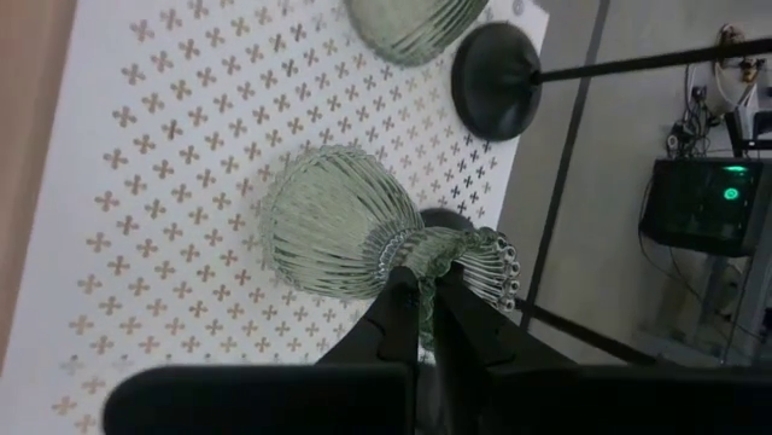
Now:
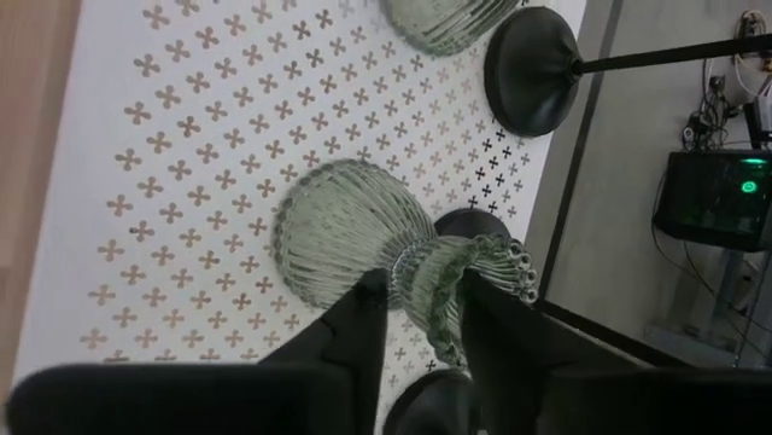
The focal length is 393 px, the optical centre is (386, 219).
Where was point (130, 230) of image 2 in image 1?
[117, 223]
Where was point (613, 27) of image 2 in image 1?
[598, 38]
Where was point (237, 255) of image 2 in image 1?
[216, 249]
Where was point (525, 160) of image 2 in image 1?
[492, 163]
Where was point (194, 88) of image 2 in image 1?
[177, 95]
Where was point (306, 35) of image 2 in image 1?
[282, 47]
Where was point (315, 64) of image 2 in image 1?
[290, 73]
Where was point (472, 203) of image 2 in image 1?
[441, 203]
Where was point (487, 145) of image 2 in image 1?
[456, 149]
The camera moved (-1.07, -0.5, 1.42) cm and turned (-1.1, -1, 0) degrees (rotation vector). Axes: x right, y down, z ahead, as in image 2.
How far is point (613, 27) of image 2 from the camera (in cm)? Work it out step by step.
Match in image 1: (598, 38)
Lens distortion: small
Corrected for the turn = (598, 38) rotated by (1.1, 1, 0) degrees = (609, 27)
Parallax in x = 609 - 613 = -4 px, too small to triangulate
Depth ≈ 183.0 cm
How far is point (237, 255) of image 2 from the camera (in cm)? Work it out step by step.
Match in image 1: (216, 249)
Lens distortion: small
Corrected for the turn = (216, 249) rotated by (1.1, 1, 0) degrees = (224, 241)
Parallax in y = 241 - 255 = -14 px
Pixels from centre = 241 - 219 = 22 px
Depth = (focal length × move down - pixels from centre × move ahead) / parallax = (393 × (-0.5) - 22 × 1.42) / (-14) = (-196.5 - 31.24) / (-14) = -227.74 / (-14) = 16.3 cm
